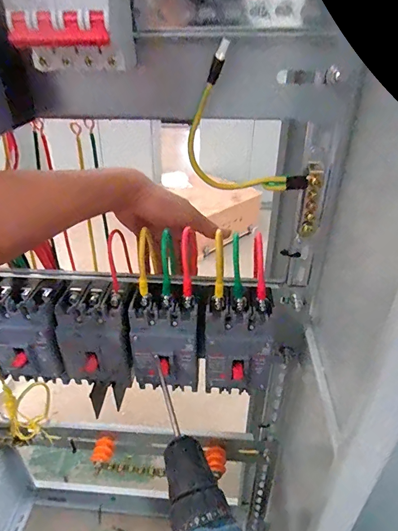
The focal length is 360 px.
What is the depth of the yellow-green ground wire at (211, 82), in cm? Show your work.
Endpoints: (221, 39), (305, 189)
Real size ≈ 15.1 cm
Size in the image = √((305 − 221)² + (189 − 39)²) = 172 px
Depth = focal length × real size ÷ size in the image = 360 × 15.1 ÷ 172 = 31.6 cm
